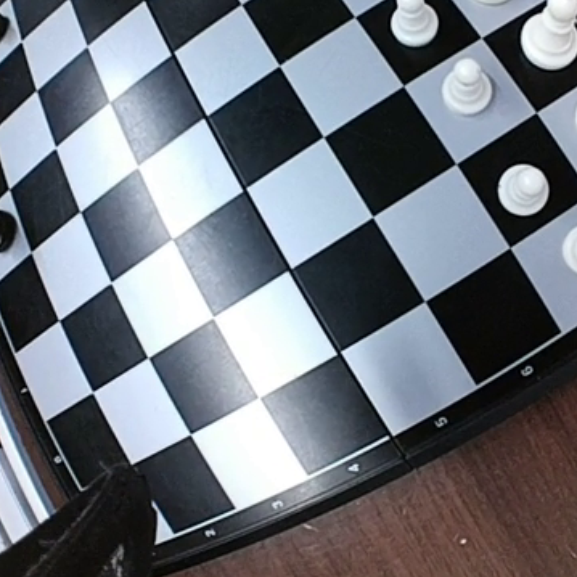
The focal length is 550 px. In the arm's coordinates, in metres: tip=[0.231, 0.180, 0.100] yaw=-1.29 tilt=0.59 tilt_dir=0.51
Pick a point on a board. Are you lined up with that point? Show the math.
Board: at (267, 293)
Going straight down, the gripper lands at: (404, 415)
Error right in the picture ~ -0.045 m
Error up in the picture ~ 0.040 m
Picture right, in the arm's axes = (cos(yaw), sin(yaw)) = (cos(-1.29), sin(-1.29)) = (0.277, -0.961)
Picture up, in the arm's axes = (-sin(yaw), cos(yaw)) = (0.961, 0.277)
Move = error right * picture right + error up * picture up = -0.045 * (0.277, -0.961) + 0.040 * (0.961, 0.277) = (0.026, 0.054) m
Goal = tip + move = (0.231, 0.180) + (0.026, 0.054) = (0.257, 0.234) m
Length of the move = sqrt(0.026**2 + 0.054**2) = 0.060 m
Lined up (within 0.02 m)? 0.060 >= 0.02, so no
